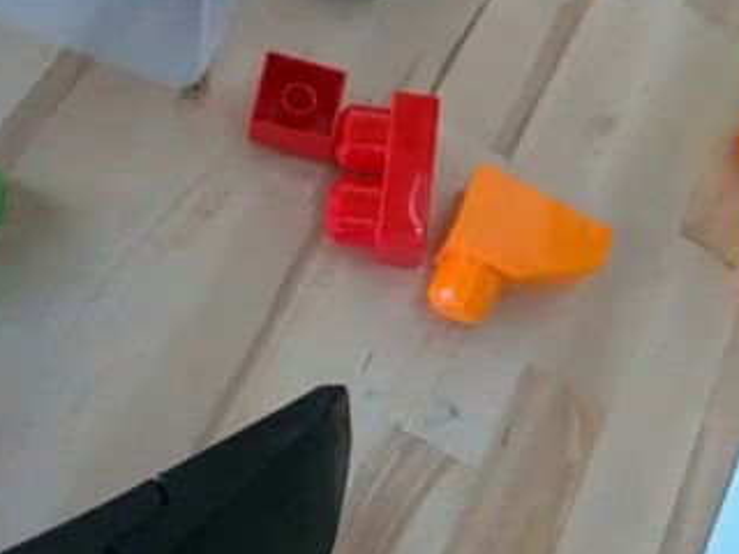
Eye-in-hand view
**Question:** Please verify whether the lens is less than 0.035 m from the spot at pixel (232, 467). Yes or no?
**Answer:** no

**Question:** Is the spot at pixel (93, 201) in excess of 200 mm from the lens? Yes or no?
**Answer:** yes

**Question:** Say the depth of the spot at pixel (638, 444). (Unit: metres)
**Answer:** That's 0.309 m.

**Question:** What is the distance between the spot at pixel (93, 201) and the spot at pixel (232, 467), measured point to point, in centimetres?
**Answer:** It's about 24.0 cm.

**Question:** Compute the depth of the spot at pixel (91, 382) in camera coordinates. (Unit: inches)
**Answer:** Roughly 11.2 in from the viewpoint.

